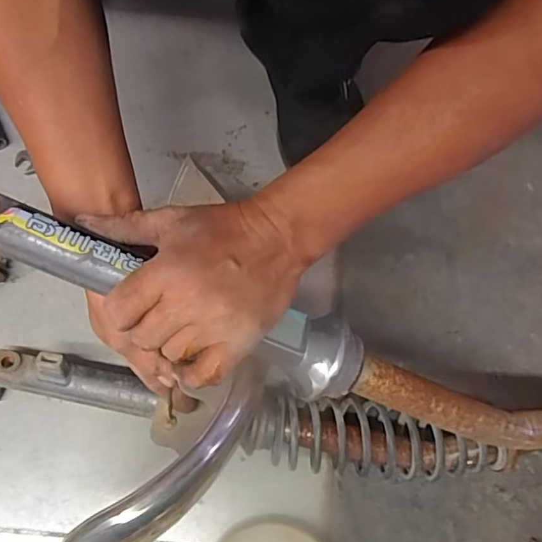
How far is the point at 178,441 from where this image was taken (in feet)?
1.423

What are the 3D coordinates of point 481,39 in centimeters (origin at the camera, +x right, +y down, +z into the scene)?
(11.1, -12.4, 30.2)

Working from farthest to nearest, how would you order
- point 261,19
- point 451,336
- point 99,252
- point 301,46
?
point 451,336 → point 261,19 → point 301,46 → point 99,252

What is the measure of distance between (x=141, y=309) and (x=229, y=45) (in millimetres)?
481

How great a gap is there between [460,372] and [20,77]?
0.499 metres

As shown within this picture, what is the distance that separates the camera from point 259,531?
48.9 centimetres

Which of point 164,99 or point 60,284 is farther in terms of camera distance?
point 164,99

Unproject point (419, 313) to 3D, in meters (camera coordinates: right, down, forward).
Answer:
(0.160, 0.049, 0.581)

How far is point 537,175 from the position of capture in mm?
656

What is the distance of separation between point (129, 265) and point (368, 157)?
0.532 feet

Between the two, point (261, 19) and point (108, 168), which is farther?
point (261, 19)

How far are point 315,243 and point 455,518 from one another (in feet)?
1.202

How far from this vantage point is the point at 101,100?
36.7cm

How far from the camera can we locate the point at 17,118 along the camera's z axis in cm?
35.4

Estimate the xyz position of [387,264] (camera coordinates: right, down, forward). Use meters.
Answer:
(0.127, -0.005, 0.593)

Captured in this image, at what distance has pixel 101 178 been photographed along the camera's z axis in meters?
0.366

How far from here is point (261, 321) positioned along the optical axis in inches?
12.26

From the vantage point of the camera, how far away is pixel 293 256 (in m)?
0.334

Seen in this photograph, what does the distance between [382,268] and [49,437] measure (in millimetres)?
409

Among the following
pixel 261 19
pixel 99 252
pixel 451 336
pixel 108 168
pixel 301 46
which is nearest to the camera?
pixel 99 252

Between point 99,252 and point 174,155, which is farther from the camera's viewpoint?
point 174,155

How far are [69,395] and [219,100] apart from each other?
0.397m

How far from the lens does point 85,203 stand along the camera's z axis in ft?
1.194
